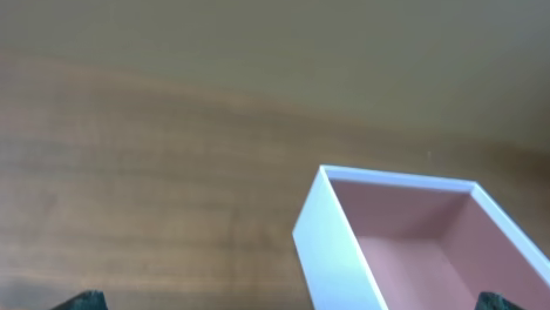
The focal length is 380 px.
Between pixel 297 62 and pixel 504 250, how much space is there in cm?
40.4

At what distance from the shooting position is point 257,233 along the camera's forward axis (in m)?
0.386

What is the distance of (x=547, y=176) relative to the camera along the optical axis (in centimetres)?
70.8

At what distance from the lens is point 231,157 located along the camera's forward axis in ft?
1.583

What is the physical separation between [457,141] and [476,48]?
0.176m

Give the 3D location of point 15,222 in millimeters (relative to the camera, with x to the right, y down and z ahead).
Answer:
(-216, 57, 323)

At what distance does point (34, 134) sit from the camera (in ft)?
1.382

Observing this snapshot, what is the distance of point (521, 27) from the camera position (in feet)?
2.077

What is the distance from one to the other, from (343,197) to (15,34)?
501 millimetres

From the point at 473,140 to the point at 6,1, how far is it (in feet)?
2.644

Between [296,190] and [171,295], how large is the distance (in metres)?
0.204

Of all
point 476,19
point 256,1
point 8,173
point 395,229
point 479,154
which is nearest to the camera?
point 8,173

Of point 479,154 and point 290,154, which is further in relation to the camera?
point 479,154

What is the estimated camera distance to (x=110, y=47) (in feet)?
1.867

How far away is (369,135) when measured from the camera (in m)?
0.641

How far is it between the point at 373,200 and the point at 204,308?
7.42 inches

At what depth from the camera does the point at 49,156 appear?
0.400 m

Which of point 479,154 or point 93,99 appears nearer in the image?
point 93,99

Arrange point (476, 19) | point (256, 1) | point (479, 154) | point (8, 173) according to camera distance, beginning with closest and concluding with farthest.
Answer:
point (8, 173) < point (256, 1) < point (476, 19) < point (479, 154)

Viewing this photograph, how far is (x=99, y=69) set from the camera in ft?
1.896

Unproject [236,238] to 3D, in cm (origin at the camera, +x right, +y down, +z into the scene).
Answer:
(-3.7, 8.2, 37.0)

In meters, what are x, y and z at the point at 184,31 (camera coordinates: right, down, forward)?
(-0.130, -0.179, 0.570)

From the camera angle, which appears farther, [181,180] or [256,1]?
[256,1]
